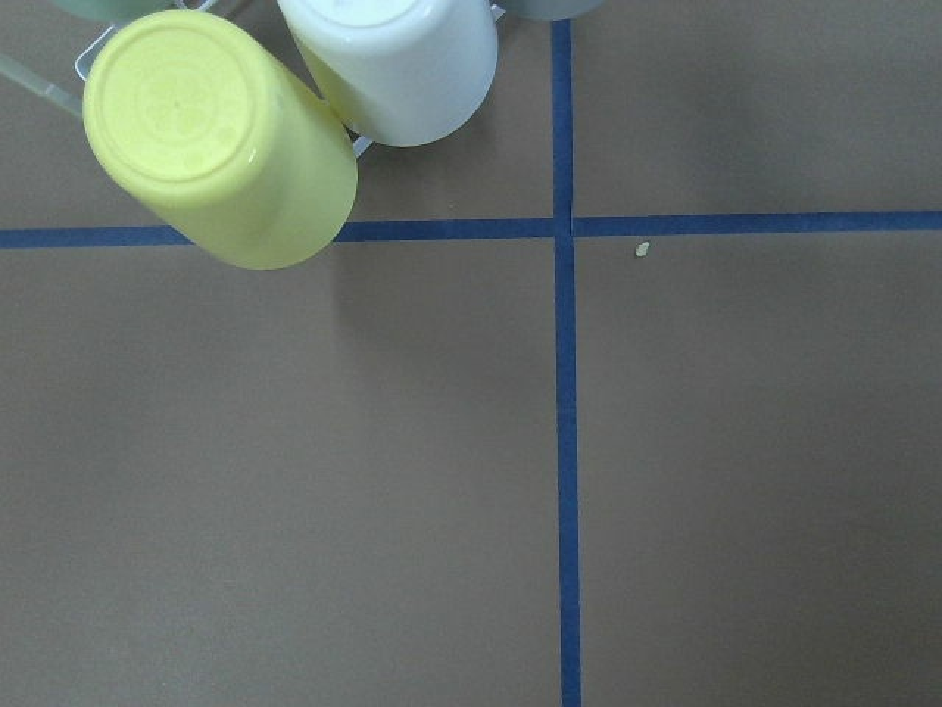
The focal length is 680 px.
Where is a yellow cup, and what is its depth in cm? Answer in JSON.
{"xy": [200, 125], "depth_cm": 19.2}
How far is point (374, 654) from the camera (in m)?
0.349
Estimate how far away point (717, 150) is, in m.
0.342
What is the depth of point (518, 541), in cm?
34.6
